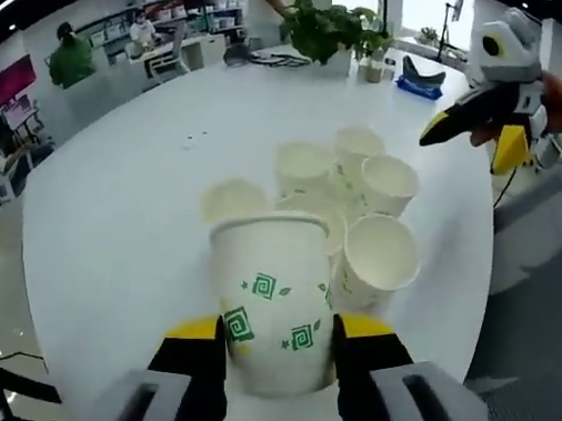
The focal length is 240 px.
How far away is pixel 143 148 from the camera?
47.2cm

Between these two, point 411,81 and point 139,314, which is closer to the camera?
point 139,314

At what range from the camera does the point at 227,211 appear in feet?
0.764

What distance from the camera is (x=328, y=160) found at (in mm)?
274

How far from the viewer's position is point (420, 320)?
212mm

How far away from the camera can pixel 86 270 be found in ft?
0.856

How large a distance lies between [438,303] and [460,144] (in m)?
0.444

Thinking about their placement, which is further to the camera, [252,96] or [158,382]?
[252,96]

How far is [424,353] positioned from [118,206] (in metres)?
0.502

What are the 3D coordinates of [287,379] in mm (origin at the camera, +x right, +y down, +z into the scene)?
(3, 74, 84)

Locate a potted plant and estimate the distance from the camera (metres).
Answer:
(330, 29), 0.564 metres

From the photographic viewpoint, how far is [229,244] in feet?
0.348

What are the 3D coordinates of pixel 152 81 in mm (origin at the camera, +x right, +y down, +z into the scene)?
(-1324, -1339, 1919)

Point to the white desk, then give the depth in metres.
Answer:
(126,218), 0.328 metres

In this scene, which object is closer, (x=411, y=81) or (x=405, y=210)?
(x=405, y=210)

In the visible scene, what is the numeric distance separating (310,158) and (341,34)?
24.34 inches

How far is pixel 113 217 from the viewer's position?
1.086 feet

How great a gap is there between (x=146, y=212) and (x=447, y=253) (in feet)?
1.494

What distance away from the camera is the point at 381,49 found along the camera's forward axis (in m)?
0.634
